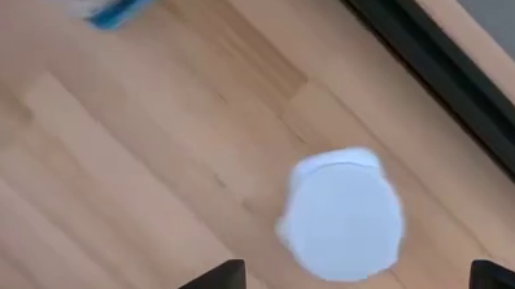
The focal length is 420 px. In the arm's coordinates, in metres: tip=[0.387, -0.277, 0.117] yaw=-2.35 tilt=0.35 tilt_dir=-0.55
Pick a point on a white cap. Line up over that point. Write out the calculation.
White cap: pixel (341, 224)
Going straight down, the gripper lands at: (361, 257)
Gap right in the picture ~ -0.007 m
Gap up in the picture ~ 0.011 m
Picture right, in the arm's axes = (cos(yaw), sin(yaw)) = (cos(-2.35), sin(-2.35)) = (-0.703, -0.711)
Picture up, in the arm's axes = (-sin(yaw), cos(yaw)) = (0.711, -0.703)
Move = gap right * picture right + gap up * picture up = -0.007 * (-0.703, -0.711) + 0.011 * (0.711, -0.703) = (0.013, -0.003) m
New position = tip + move = (0.387, -0.277) + (0.013, -0.003) = (0.400, -0.280) m
Distance to move = sqrt(0.013**2 + (-0.003)**2) = 0.013 m
Lined up before the move (within 0.02 m)? 0.013 < 0.02, so yes
